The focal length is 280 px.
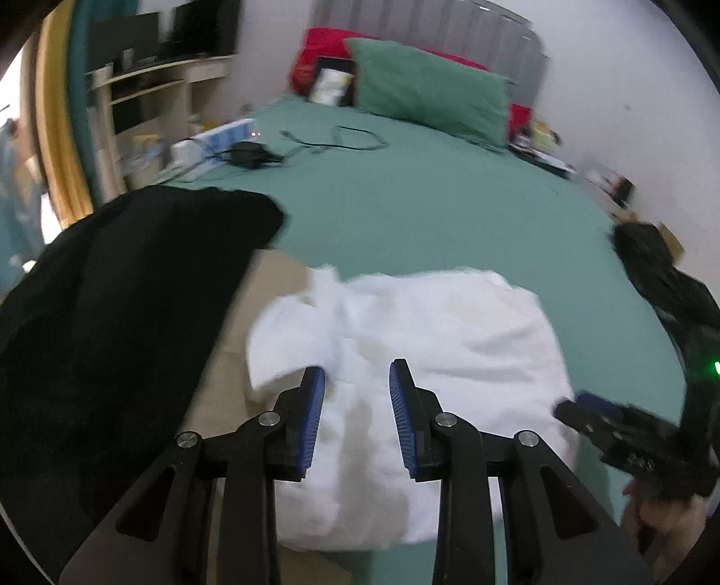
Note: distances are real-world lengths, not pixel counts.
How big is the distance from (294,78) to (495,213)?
103.9 centimetres

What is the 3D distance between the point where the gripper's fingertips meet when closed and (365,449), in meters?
0.050

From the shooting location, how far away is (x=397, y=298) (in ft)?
0.714

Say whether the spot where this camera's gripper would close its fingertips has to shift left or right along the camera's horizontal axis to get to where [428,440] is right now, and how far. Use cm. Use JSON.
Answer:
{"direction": "right", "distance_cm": 2.0}

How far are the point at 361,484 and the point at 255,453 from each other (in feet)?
0.301

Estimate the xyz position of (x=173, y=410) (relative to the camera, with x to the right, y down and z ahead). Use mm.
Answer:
(-79, 49, 94)

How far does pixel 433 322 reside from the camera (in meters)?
0.206

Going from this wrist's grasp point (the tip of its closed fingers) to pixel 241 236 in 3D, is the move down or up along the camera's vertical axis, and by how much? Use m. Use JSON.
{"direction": "up", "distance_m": 0.073}

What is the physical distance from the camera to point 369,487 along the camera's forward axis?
12.3 centimetres

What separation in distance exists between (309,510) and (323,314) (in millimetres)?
114

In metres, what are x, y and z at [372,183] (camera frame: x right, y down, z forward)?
(0.025, -0.179, 0.420)

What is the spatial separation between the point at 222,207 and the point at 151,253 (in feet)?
0.190

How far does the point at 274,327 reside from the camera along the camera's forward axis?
0.473 ft

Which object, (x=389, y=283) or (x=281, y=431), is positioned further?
(x=389, y=283)

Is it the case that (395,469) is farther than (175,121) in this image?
No

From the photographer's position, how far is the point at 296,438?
0.229 feet

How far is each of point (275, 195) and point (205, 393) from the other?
30.3 cm

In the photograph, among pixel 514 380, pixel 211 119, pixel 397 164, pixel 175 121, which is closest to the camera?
pixel 514 380

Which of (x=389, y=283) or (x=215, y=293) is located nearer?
(x=215, y=293)

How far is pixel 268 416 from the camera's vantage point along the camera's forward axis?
0.248 feet

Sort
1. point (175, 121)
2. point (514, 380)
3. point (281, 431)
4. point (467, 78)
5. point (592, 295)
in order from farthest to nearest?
1. point (175, 121)
2. point (467, 78)
3. point (592, 295)
4. point (514, 380)
5. point (281, 431)

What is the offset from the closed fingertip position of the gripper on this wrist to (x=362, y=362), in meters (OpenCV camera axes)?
(0.004, 0.008, 0.046)

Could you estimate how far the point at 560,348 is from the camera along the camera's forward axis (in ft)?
0.809

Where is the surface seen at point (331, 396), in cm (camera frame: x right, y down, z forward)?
(-1.4, 5.7, 15.2)

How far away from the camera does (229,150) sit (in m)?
0.394

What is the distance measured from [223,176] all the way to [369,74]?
0.794 meters

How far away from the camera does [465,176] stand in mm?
551
